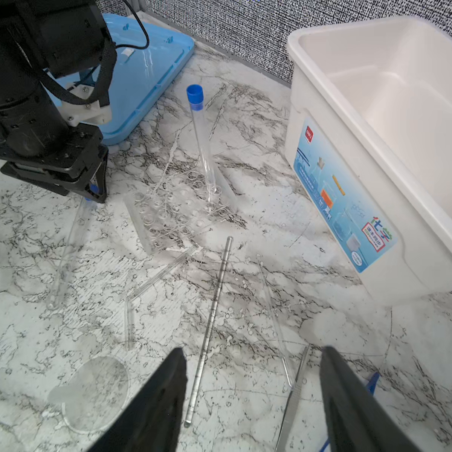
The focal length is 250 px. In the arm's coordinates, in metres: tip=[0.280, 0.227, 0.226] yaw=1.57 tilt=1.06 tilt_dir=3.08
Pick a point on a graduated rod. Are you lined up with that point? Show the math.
Graduated rod: pixel (211, 321)
Spot straight below the gripper: (231, 384)
Gap right in the picture ≈ -0.026 m
Gap up in the picture ≈ 0.060 m
Picture right, in the arm's axes = (cos(yaw), sin(yaw)) = (cos(1.57), sin(1.57)) = (0.001, 1.000)
Picture up, in the arm's axes = (-sin(yaw), cos(yaw)) = (-1.000, 0.001)
Move = gap right × picture right + gap up × picture up = -0.026 × (0.001, 1.000) + 0.060 × (-1.000, 0.001) = (-0.060, -0.026) m
Target = tip + move = (0.280, 0.227) + (-0.060, -0.026) = (0.220, 0.201) m
Distance to move = √((-0.060)² + (-0.026)²) = 0.065 m
Lined up (within 0.02 m)? 0.065 ≥ 0.02, so no
